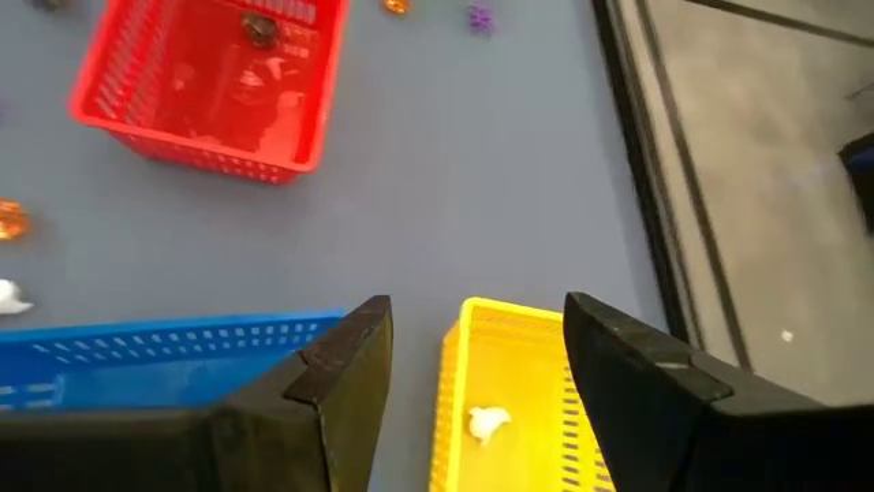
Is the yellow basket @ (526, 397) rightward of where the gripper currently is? Yes.
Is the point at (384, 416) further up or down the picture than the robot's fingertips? In the picture, the point at (384, 416) appears further down.
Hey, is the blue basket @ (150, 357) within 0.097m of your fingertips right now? No.
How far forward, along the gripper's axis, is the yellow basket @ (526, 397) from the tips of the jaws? The yellow basket @ (526, 397): 0.151m.
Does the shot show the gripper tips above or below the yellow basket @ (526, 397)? In the shot, the gripper tips are above the yellow basket @ (526, 397).
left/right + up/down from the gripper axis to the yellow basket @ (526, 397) Move the gripper 0.052m right and 0.149m down.
